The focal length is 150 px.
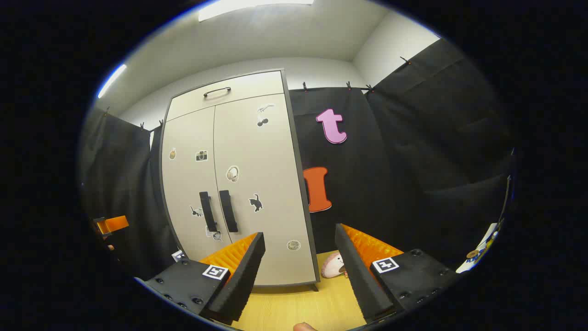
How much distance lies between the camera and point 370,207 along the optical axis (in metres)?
0.887

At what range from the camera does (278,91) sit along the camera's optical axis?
48.3cm

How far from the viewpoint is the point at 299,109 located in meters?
1.008

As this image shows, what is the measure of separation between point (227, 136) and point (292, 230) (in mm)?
413

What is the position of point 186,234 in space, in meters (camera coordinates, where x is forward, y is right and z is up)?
(0.399, -0.426, -0.291)

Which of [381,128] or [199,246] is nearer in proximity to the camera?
[199,246]

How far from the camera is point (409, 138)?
732 millimetres

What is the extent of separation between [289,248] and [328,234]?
554mm

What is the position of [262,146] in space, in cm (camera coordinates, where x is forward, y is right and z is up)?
(45.3, -10.4, 8.1)

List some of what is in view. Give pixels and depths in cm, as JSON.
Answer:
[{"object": "shoe cabinet", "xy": [238, 184], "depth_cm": 43.6}]

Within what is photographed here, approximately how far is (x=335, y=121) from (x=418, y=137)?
1.952 feet

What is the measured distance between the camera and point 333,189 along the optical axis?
0.909m

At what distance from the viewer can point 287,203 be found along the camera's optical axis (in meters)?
0.436

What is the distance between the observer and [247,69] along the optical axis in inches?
58.38

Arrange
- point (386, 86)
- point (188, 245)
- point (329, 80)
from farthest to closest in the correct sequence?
point (329, 80) > point (386, 86) > point (188, 245)

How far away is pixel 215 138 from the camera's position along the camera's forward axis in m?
0.448

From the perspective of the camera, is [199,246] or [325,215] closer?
[199,246]

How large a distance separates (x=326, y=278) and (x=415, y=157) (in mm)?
961
